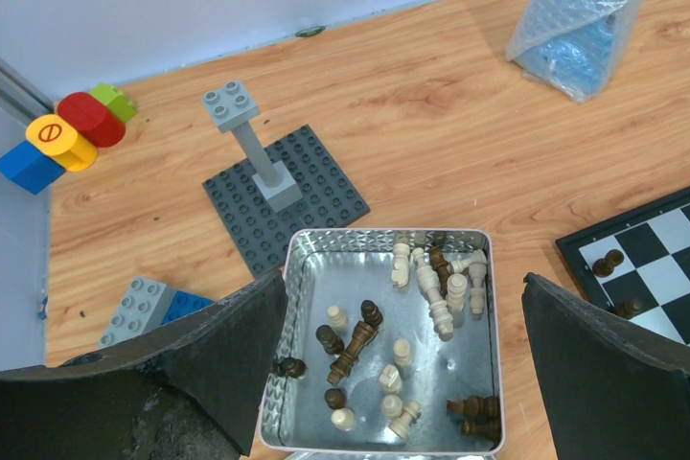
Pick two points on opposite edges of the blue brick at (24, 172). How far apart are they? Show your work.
True span ≈ 4.0 cm
Opposite edges: (16, 184), (40, 152)
Span in the image = √((40 − 16)² + (184 − 152)²) = 40 px
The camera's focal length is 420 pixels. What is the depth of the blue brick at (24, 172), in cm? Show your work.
Depth = focal length × true span ÷ span in the image = 420 × 4.0 ÷ 40 = 42.0 cm
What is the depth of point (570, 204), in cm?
41.1
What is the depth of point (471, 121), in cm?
45.7
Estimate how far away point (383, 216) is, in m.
0.414
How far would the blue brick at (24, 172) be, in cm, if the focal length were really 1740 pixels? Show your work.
Depth = focal length × true span ÷ span in the image = 1740 × 4.0 ÷ 40 = 174.0 cm
